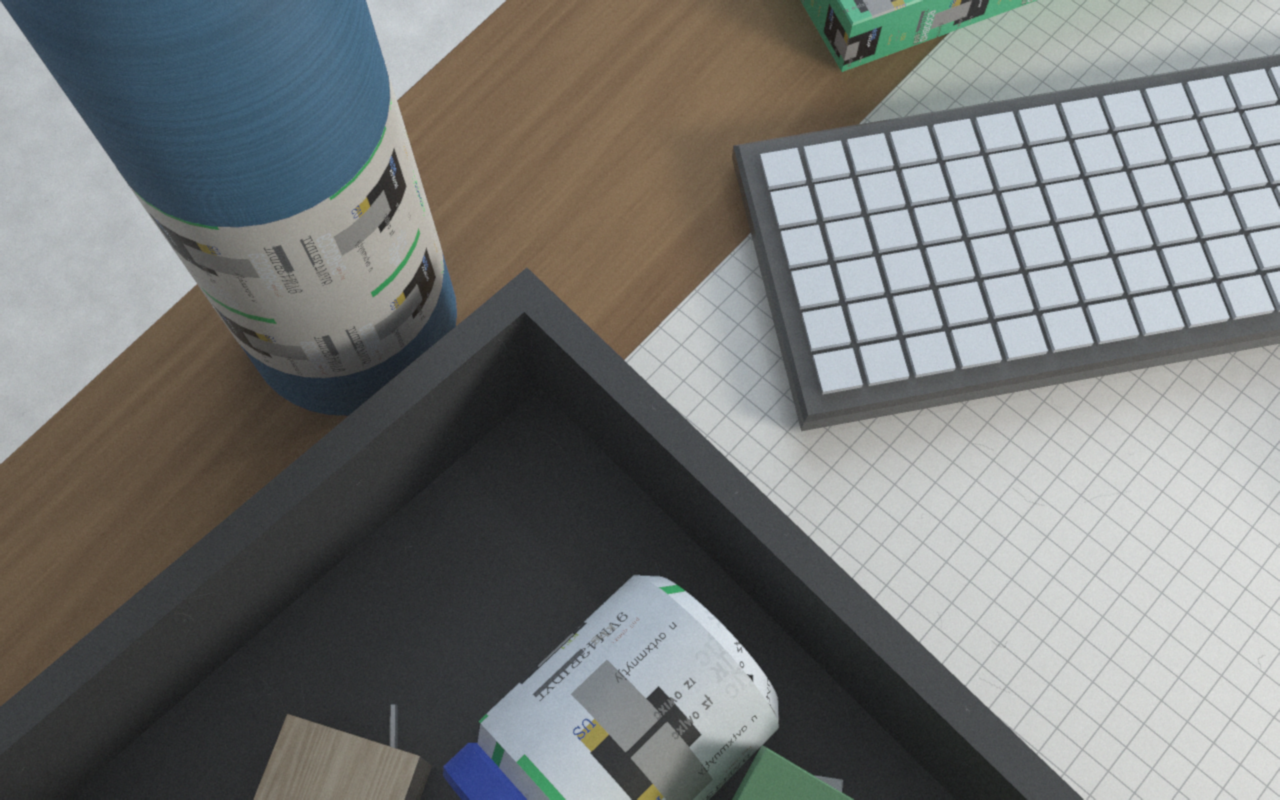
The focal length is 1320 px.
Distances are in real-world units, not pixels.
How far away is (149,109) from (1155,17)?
46.3 cm

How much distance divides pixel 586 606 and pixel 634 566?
24mm

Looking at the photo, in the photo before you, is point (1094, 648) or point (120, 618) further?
point (1094, 648)

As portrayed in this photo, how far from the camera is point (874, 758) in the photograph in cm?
48.1

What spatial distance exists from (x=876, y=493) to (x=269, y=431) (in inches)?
9.64

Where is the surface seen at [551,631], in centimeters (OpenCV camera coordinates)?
(-3.3, 8.8, 49.9)

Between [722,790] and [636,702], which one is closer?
[636,702]

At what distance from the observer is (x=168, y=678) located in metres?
0.467

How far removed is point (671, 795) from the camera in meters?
0.419

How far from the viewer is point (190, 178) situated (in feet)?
1.202

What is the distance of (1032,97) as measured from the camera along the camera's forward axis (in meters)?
0.573

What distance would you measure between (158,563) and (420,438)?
122 mm

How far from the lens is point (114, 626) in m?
0.427

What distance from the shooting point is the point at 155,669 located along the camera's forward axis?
453 mm

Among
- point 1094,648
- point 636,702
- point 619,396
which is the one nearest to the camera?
point 636,702

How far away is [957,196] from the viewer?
0.554 metres

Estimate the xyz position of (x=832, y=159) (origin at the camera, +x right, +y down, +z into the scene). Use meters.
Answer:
(0.082, -0.102, 0.559)

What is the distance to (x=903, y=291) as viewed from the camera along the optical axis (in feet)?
1.768

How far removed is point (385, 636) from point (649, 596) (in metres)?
0.118

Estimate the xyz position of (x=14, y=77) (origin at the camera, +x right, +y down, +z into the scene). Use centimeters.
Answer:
(-76.8, -39.6, 161.9)

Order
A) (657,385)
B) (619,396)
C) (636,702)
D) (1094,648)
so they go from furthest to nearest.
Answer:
(657,385) > (1094,648) > (619,396) > (636,702)

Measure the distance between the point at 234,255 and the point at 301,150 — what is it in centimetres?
5.6

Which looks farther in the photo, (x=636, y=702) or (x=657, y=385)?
(x=657, y=385)
